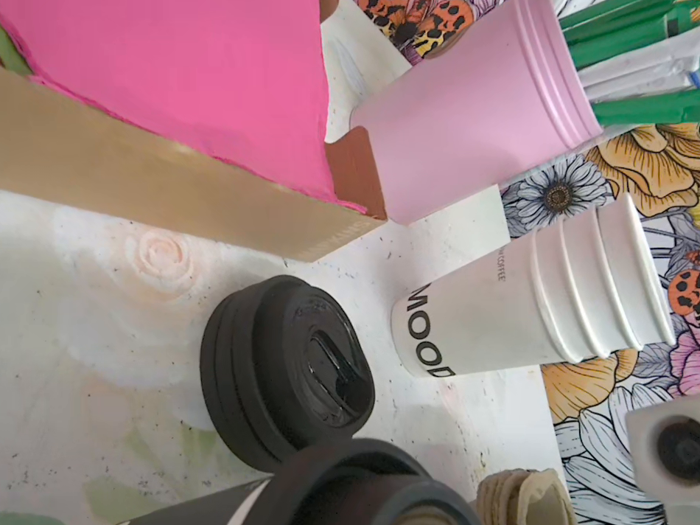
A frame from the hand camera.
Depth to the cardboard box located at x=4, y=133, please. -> Approximately 14.9 centimeters.
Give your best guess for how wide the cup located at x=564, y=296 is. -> My estimate is 7.4 centimeters.
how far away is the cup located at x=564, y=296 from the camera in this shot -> I'd estimate 28.7 centimeters.
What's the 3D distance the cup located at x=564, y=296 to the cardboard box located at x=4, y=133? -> I'd say 28.0 centimeters.
